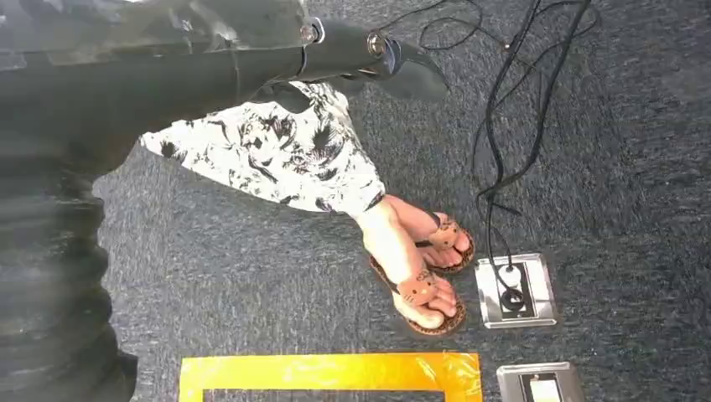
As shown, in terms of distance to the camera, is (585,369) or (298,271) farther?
(298,271)

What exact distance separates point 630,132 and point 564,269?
0.928 ft

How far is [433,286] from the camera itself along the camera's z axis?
1.713 ft

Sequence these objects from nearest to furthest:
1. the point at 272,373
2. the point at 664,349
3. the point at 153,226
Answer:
the point at 664,349
the point at 272,373
the point at 153,226

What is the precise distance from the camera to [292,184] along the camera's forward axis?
61.0 centimetres

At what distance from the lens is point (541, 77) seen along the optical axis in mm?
736

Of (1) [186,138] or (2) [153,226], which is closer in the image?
(1) [186,138]

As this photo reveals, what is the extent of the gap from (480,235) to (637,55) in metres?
0.467

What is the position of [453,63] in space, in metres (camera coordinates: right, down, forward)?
(0.209, -0.317, 0.815)

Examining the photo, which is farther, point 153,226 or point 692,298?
point 153,226

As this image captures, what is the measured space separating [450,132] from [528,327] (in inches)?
15.90

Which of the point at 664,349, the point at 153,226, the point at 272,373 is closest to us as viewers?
the point at 664,349

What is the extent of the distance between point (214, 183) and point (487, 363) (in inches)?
29.31

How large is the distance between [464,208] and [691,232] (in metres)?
0.360

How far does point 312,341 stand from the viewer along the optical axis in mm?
713

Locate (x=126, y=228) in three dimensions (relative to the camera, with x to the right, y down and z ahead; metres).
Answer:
(-0.642, 0.071, 0.971)

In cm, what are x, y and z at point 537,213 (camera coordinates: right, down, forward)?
(32.5, 2.2, 65.9)

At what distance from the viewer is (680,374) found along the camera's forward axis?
1.750 ft

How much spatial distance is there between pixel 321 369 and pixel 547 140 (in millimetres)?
624

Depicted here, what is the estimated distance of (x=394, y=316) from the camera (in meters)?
0.682

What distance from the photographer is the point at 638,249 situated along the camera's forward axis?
594mm

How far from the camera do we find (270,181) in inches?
25.06

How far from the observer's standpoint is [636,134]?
2.122 ft
